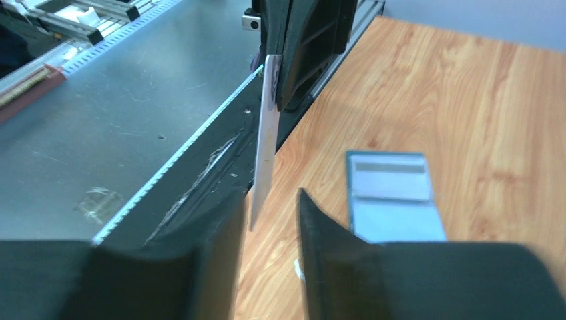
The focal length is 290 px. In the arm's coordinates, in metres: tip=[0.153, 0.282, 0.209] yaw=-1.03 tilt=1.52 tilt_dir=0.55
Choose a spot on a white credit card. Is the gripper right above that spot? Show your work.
White credit card: at (267, 113)
Spot straight below the gripper: (282, 288)
Offset right in the picture ≈ 0.001 m
Offset up in the picture ≈ 0.032 m
Picture right, in the arm's axes = (cos(yaw), sin(yaw)) = (cos(-1.03), sin(-1.03)) = (0.515, -0.857)
Picture up, in the arm's axes = (-sin(yaw), cos(yaw)) = (0.857, 0.515)
Move = offset right × picture right + offset up × picture up = 0.001 × (0.515, -0.857) + 0.032 × (0.857, 0.515) = (0.028, 0.016) m
Goal = tip + move = (0.153, 0.282) + (0.028, 0.016) = (0.181, 0.298) m
Distance to move = √(0.028² + 0.016²) = 0.032 m
Lined up (within 0.02 m)? 0.032 ≥ 0.02, so no
